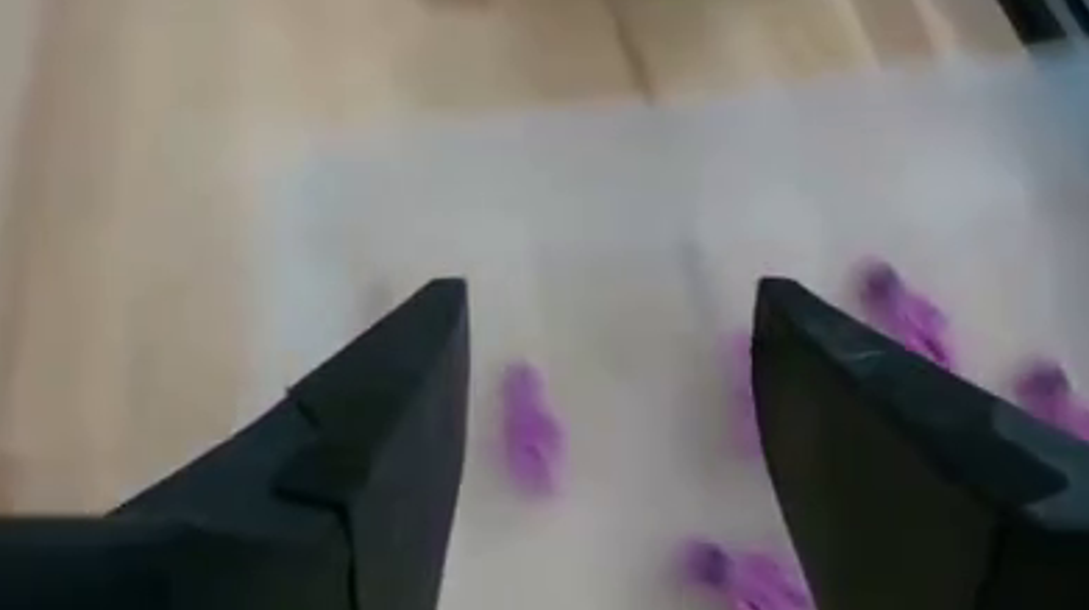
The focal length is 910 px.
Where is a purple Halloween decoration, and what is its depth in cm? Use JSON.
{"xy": [533, 430], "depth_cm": 24.7}
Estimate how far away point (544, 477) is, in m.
0.243
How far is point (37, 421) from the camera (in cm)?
25.9
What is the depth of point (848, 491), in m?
0.082
